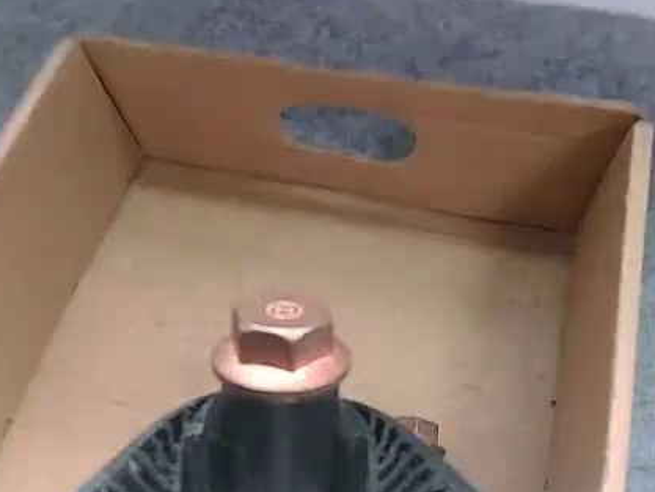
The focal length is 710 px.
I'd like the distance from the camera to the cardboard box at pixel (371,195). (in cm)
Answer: 27.7 centimetres.
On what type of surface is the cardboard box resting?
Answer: The cardboard box is resting on a mottled grey surface.
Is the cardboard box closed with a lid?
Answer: No, it is open.
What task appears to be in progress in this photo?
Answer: A copper-coloured bolt appears to be being picked up from or placed into a box by a dark gripper.
